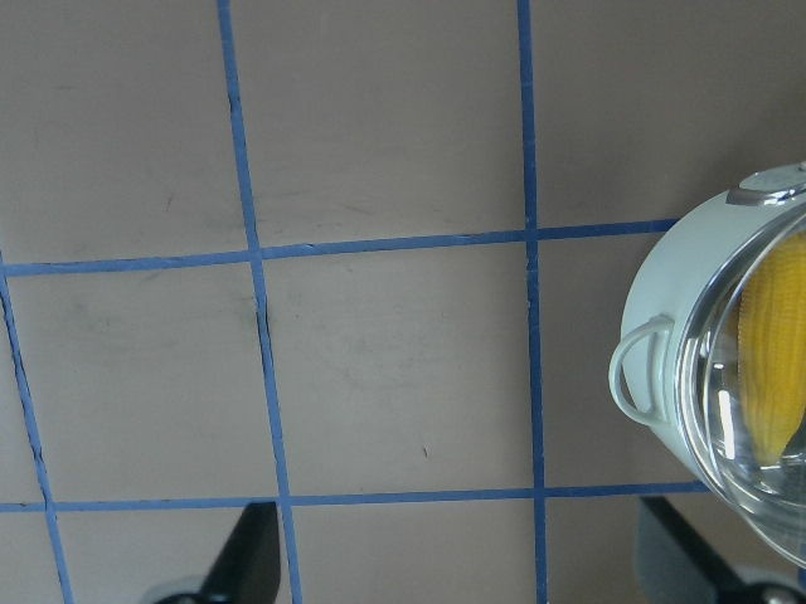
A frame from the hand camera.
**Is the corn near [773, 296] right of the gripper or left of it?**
right

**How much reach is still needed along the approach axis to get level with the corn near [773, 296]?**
about 9.7 inches

